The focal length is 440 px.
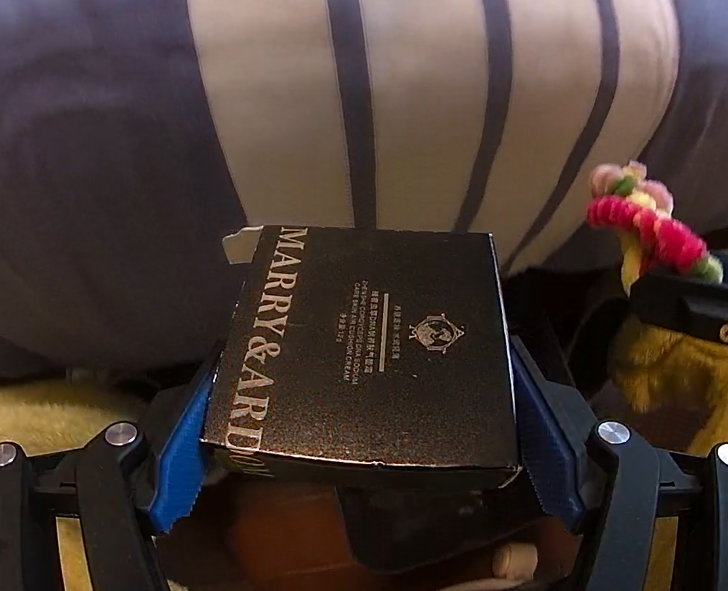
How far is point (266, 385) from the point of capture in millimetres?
97

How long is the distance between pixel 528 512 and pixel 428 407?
0.800 feet

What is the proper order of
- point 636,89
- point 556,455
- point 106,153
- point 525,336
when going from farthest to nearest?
point 525,336 → point 636,89 → point 106,153 → point 556,455

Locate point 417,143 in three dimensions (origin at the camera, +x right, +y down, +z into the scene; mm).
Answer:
(20, -56, 158)

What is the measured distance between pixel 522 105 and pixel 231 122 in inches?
4.25

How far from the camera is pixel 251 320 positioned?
0.108m

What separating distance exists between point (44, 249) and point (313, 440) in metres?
0.148

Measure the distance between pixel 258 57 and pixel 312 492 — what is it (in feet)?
1.568

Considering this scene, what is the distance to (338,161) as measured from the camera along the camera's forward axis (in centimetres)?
15.6

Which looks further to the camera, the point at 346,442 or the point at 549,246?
the point at 549,246

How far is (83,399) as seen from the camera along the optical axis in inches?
11.07

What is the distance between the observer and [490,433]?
90 millimetres

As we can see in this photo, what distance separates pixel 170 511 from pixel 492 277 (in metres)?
0.095

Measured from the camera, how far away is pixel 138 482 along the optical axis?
2.73 inches

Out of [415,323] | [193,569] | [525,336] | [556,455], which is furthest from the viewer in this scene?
[193,569]

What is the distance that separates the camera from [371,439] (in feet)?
0.299

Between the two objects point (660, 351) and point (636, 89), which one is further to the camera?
point (660, 351)

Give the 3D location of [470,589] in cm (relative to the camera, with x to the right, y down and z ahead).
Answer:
(10.5, 30.5, 37.1)

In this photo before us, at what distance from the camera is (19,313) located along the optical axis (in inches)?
7.56

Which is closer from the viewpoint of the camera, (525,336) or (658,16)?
(658,16)

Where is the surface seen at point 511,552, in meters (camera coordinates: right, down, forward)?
(0.164, 0.300, 0.426)

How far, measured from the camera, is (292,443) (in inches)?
3.56

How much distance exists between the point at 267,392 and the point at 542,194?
179 millimetres
